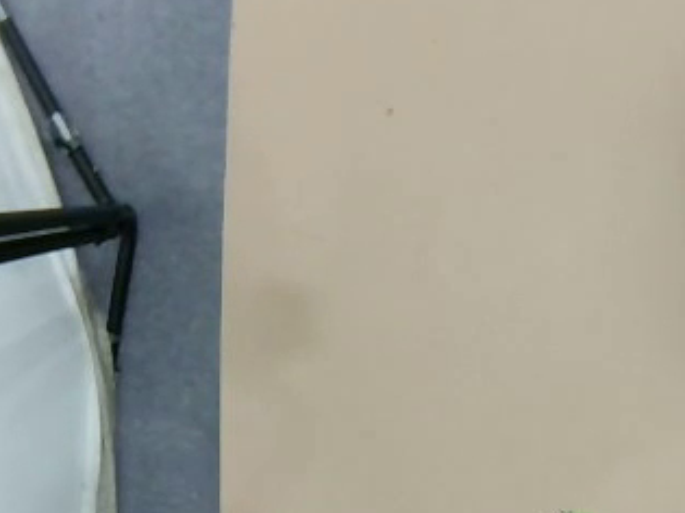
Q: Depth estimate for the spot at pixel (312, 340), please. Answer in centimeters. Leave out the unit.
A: 38.0
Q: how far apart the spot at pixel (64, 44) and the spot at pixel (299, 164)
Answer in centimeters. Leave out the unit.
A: 96.3
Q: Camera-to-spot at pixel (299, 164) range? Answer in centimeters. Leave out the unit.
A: 37.0
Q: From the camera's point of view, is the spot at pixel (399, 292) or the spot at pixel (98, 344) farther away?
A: spot at pixel (98, 344)
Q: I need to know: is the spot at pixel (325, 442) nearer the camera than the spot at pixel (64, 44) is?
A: Yes
